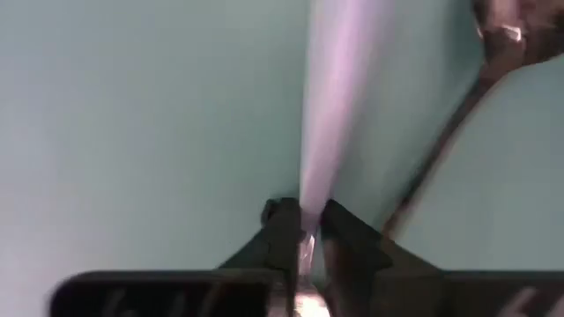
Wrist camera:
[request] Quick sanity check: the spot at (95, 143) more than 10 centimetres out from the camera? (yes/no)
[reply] No.
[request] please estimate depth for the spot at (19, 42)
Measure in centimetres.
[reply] The camera is 6.4 centimetres from the spot at (19, 42).
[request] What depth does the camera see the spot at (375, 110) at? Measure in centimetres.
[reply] Roughly 9.6 centimetres.
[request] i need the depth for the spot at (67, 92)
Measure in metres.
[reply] Approximately 0.068 metres.
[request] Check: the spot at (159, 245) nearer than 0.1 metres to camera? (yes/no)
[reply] Yes.
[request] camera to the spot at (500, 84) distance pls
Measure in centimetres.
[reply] 9.0 centimetres, roughly.
